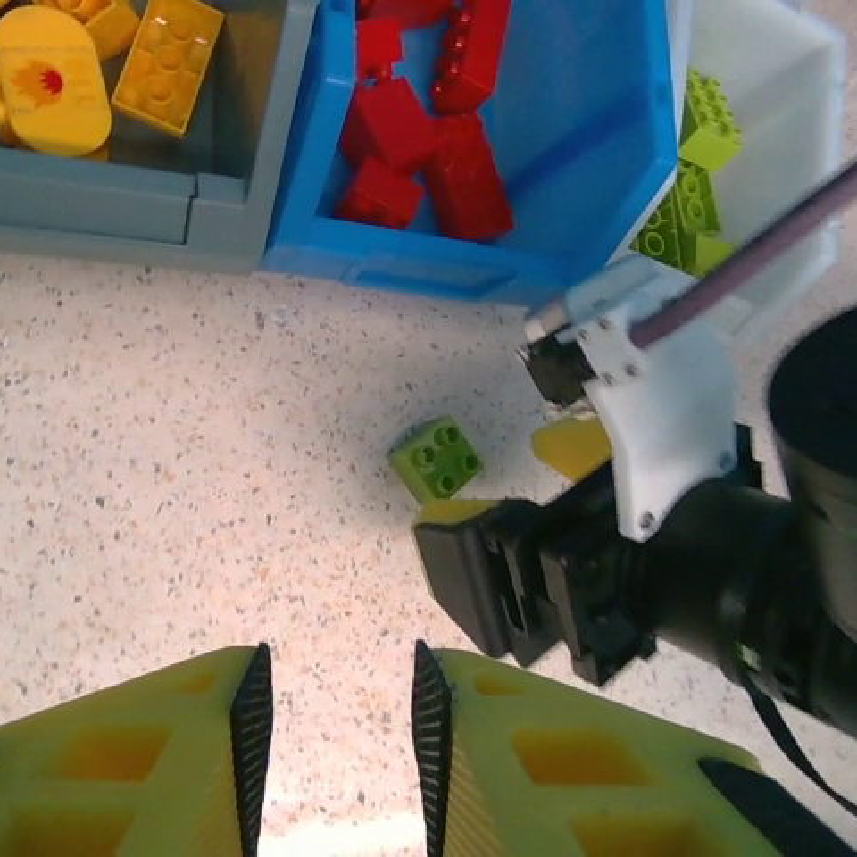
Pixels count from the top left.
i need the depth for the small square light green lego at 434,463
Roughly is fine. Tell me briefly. Around 32cm.
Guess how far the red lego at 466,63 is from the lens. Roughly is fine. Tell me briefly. Roughly 35cm from the viewpoint.
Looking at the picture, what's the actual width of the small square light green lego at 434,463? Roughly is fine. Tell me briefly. I'd put it at 4cm.
